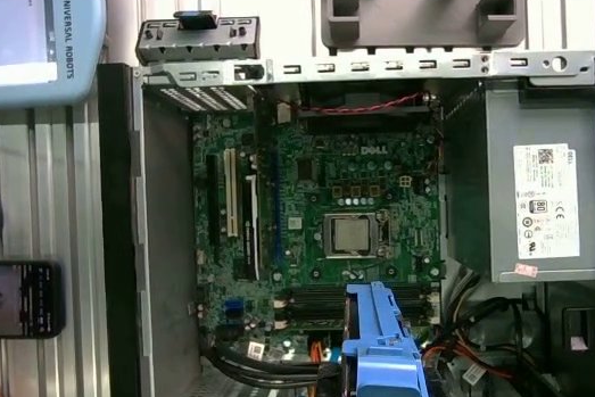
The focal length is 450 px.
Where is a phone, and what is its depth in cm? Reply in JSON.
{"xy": [23, 297], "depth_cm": 45.3}
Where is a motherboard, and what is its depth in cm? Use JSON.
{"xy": [343, 224], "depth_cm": 44.0}
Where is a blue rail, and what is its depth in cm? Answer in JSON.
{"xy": [383, 350], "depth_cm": 14.0}
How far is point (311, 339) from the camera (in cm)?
42.8
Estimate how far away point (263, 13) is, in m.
0.463
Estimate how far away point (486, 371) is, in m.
0.410
